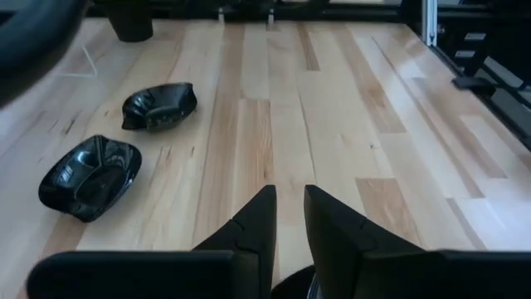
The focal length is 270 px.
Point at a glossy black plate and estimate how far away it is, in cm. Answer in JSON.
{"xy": [89, 178], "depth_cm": 24.9}
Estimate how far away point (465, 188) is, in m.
0.279
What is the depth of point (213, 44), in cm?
49.6
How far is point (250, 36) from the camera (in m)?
0.525
